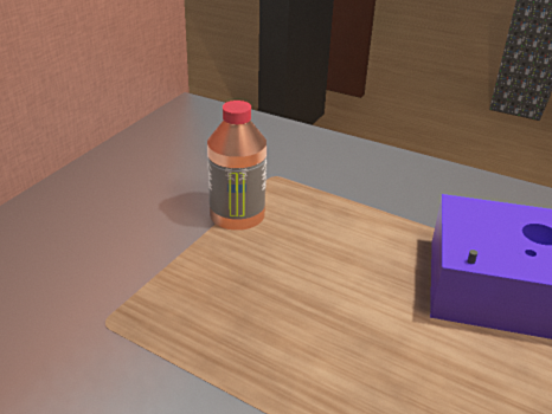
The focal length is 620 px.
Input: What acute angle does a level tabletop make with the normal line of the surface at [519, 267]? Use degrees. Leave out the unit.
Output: 90
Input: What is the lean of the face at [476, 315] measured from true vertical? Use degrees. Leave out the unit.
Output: 0
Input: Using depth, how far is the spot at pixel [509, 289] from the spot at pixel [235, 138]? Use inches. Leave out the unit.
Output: 12
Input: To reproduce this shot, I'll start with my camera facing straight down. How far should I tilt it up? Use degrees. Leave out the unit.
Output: 55
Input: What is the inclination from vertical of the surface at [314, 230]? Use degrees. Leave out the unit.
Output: 90
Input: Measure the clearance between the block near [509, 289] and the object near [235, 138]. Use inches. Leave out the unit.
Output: 7
